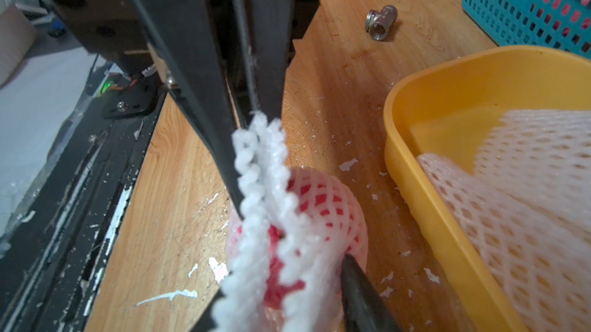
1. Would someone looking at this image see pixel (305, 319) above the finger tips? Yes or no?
No.
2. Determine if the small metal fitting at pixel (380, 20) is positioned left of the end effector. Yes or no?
No
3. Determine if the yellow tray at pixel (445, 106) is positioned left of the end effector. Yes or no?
No
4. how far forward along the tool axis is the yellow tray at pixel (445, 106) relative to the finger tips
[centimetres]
About 14.5 cm.
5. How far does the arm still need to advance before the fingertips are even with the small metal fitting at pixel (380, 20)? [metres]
0.284 m from the fingertips.
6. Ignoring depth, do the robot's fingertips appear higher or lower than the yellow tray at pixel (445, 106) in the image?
The robot's fingertips are lower in the image.
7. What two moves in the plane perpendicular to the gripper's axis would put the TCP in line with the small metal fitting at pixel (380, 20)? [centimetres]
Go 11.4 cm to the right and 9.2 cm up.
